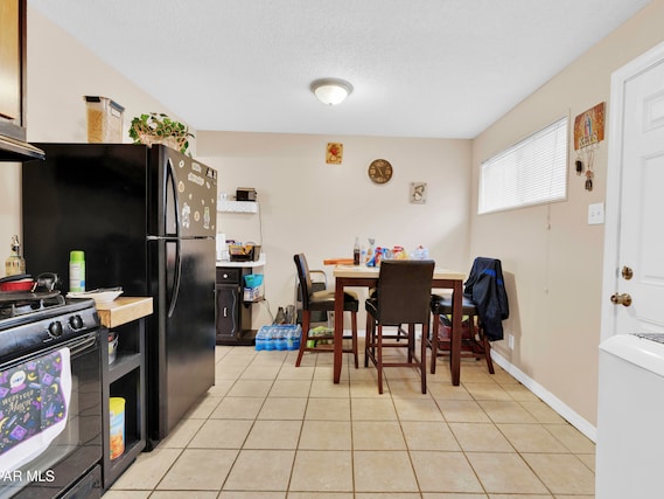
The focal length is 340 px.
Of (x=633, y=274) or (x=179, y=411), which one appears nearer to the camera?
(x=633, y=274)

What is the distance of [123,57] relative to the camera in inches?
95.9

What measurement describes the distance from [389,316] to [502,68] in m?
1.99

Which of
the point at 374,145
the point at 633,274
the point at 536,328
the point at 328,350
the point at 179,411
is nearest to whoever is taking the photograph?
the point at 633,274

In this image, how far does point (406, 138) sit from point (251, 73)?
6.96ft

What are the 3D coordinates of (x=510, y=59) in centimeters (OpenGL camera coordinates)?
(122, 130, -224)

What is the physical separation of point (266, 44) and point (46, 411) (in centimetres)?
220

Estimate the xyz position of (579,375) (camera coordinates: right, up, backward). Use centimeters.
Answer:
(161, -82, -211)

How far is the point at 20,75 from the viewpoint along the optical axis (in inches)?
53.6

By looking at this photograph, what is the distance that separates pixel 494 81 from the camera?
2.57m

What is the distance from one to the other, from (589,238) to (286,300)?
3102 mm

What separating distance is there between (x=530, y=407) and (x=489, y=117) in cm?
266

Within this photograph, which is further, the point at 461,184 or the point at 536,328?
the point at 461,184

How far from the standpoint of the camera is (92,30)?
2.13m

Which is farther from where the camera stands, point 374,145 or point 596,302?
point 374,145

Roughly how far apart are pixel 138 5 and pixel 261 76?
3.03 feet

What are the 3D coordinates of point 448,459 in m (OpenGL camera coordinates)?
(0.64, -1.15, -1.81)

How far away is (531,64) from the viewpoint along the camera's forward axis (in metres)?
2.30

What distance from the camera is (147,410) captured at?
190 centimetres

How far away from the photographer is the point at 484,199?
12.3 ft

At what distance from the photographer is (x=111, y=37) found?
2.19m

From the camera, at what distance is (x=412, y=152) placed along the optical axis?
13.4 ft

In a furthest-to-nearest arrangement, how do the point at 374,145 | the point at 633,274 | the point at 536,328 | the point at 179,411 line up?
the point at 374,145 > the point at 536,328 > the point at 179,411 > the point at 633,274
